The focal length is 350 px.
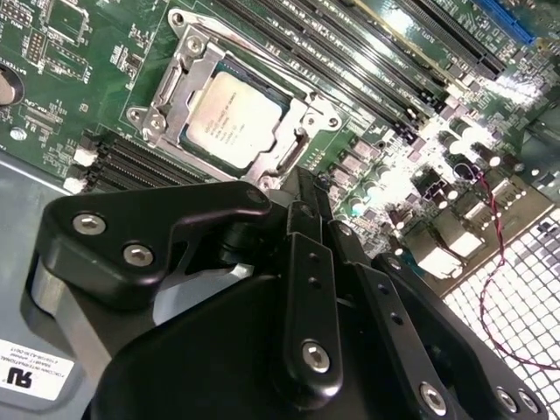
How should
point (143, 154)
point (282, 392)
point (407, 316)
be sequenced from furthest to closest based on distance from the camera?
point (143, 154)
point (407, 316)
point (282, 392)

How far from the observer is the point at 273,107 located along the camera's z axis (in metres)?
0.18

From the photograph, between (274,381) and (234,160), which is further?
(234,160)

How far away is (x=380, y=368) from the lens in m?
0.07

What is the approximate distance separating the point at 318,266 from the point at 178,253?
3.7cm

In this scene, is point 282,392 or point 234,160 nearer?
point 282,392

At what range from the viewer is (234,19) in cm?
16.4

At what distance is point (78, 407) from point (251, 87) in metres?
0.16

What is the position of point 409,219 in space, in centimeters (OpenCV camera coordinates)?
(8.6, 0.7, 22.5)

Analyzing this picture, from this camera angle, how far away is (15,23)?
0.545 ft

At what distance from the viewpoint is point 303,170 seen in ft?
0.51

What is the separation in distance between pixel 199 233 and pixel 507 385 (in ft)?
0.28

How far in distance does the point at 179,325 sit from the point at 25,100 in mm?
186

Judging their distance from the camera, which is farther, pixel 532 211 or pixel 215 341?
pixel 532 211

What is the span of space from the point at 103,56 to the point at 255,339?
0.17m

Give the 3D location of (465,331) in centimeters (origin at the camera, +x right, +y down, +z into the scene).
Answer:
(5.1, 3.4, 9.4)

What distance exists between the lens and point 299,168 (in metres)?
0.15

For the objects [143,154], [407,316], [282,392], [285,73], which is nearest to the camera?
[282,392]

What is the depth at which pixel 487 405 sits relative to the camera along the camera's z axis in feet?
0.24

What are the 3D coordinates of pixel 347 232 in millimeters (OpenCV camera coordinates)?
(25, 9, 125)

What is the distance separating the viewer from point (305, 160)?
206 millimetres

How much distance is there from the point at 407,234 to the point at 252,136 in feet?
0.41

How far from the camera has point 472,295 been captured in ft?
0.66
